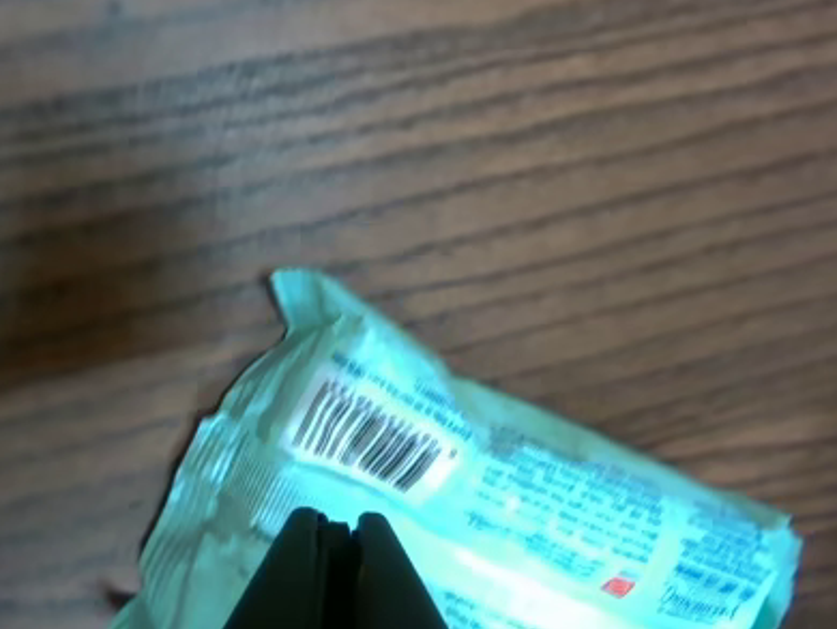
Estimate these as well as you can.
The arm's lateral step to align the jaws with the green packet at (604, 567) is 51 mm right.
To be level with the green packet at (604, 567), the gripper must still advance 24 mm.
Per the wrist feed, pointing the jaws at the green packet at (604, 567) needs a move down.
